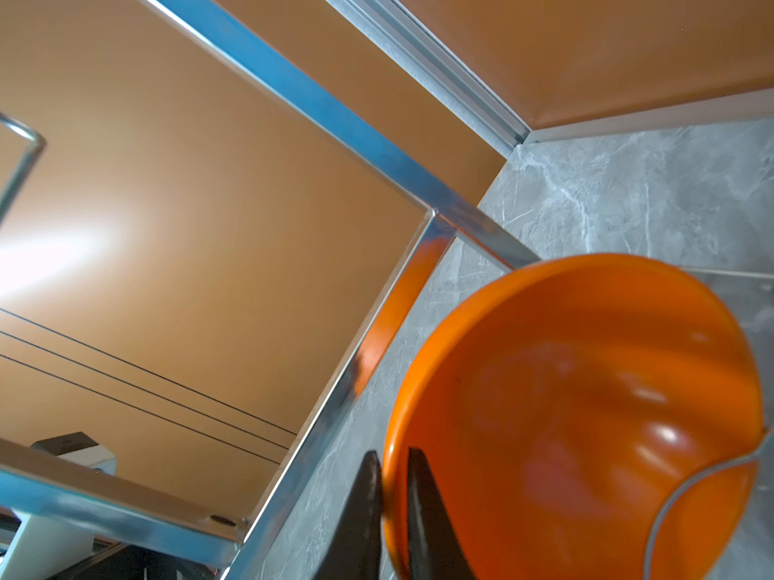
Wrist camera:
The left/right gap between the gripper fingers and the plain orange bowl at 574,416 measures 0.07 meters to the right.
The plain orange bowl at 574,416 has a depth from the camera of 0.12 meters.
